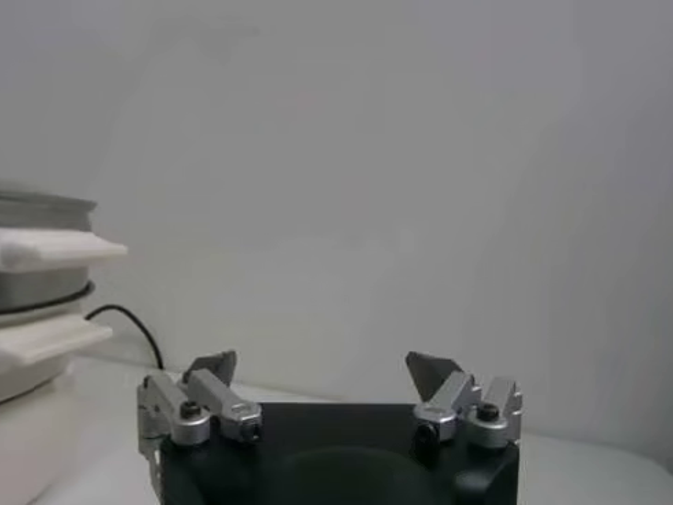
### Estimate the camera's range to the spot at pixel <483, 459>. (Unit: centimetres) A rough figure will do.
14 centimetres

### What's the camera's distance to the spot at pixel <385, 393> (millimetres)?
565 millimetres

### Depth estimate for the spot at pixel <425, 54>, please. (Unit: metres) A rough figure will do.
0.53 metres

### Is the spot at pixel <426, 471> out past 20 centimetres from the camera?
no

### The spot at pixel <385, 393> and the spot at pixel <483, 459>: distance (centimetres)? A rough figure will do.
44 centimetres

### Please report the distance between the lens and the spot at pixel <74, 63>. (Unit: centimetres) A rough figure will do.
61 centimetres

